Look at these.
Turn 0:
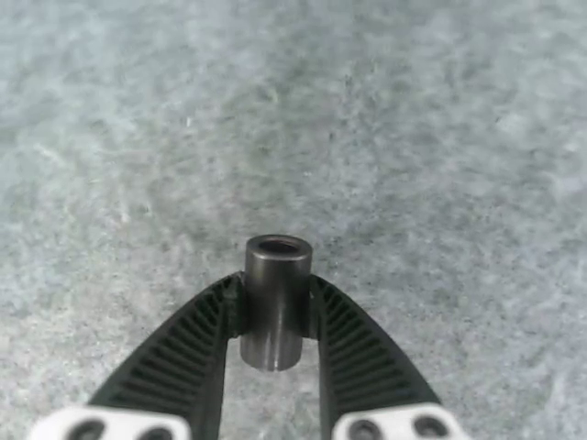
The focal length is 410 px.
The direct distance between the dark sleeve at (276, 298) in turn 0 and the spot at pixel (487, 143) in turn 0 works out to 7.8 cm.
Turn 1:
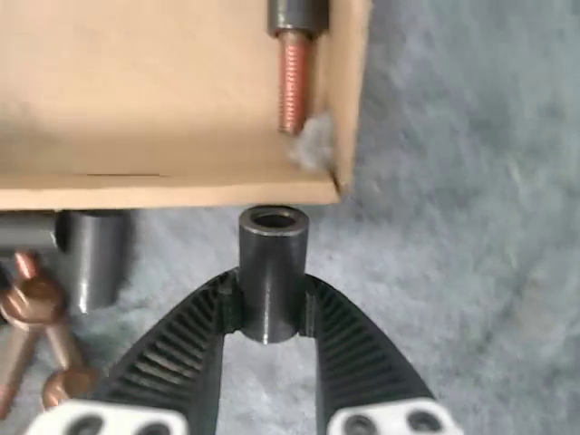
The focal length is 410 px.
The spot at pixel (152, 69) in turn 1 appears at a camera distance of 14.6 cm.
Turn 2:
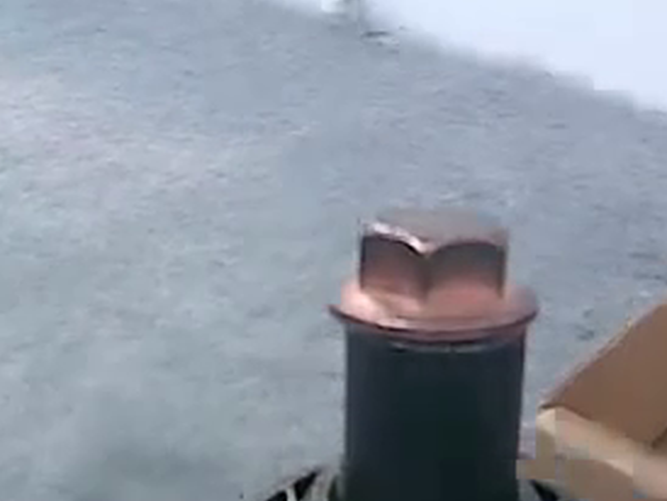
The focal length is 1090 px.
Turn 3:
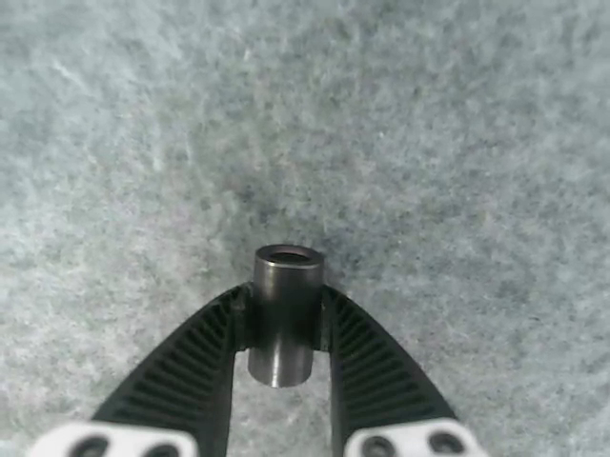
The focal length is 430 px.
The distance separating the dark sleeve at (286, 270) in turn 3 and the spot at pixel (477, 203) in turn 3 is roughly 5.6 cm.
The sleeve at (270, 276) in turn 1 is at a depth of 10.4 cm.
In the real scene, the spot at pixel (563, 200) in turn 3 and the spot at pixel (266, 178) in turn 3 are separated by 8.1 cm, point to point.
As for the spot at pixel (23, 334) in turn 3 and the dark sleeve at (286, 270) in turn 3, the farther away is the spot at pixel (23, 334) in turn 3.
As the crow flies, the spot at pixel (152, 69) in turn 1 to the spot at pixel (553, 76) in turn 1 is 13.7 cm.
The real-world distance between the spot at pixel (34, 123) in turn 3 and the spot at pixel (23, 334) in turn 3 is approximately 6.7 cm.
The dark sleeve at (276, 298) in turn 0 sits 11.2 cm from the camera.
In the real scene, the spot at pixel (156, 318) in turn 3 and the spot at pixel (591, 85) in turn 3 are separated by 13.7 cm, point to point.
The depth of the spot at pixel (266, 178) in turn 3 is 11.8 cm.
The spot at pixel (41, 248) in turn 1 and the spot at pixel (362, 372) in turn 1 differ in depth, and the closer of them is the spot at pixel (362, 372) in turn 1.
